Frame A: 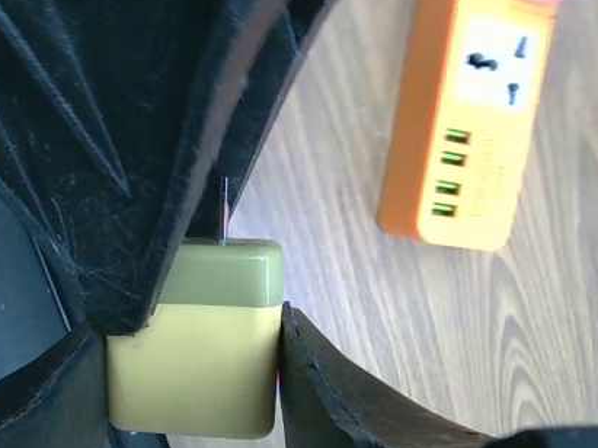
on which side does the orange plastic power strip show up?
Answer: right
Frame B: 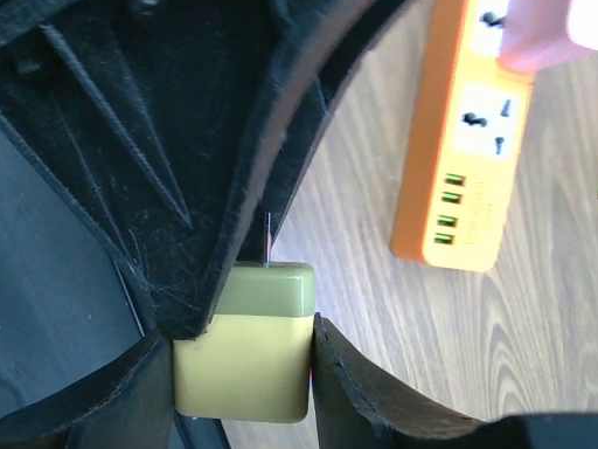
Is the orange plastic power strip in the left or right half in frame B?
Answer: right
